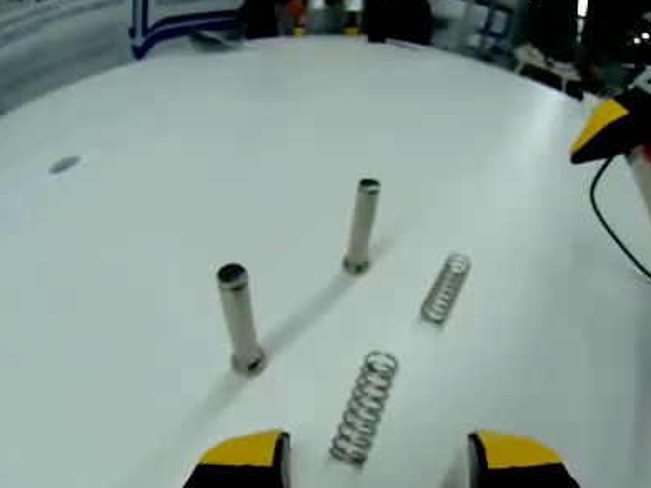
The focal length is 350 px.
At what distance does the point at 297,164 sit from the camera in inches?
12.52

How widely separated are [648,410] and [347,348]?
0.20m

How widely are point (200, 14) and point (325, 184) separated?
2.31 metres

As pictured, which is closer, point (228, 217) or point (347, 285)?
point (347, 285)

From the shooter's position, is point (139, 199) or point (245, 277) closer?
point (245, 277)

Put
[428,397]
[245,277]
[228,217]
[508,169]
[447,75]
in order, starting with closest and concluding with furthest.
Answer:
[245,277] < [428,397] < [228,217] < [508,169] < [447,75]

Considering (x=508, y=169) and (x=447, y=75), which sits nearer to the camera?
(x=508, y=169)

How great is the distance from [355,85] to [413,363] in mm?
538

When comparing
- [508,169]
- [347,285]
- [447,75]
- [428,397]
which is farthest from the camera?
[447,75]

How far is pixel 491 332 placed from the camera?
0.591 ft

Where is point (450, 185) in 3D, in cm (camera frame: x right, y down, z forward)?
(11.5, -5.6, 31.3)

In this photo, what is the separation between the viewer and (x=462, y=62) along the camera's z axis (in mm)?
1168

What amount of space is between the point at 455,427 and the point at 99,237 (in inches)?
10.08

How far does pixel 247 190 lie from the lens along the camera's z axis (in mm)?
276

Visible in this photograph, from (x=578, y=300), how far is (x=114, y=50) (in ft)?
3.65

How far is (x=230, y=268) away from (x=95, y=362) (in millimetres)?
102

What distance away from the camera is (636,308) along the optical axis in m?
0.20

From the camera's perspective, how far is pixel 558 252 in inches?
9.75

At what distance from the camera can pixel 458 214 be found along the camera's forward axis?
0.28 m

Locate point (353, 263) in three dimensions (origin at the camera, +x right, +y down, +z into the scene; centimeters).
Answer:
(1.7, 1.2, 20.9)

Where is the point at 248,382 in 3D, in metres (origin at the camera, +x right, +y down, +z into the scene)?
(-0.036, 0.062, 0.151)

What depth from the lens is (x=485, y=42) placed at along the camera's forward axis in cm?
283.8

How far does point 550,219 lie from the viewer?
28.8cm
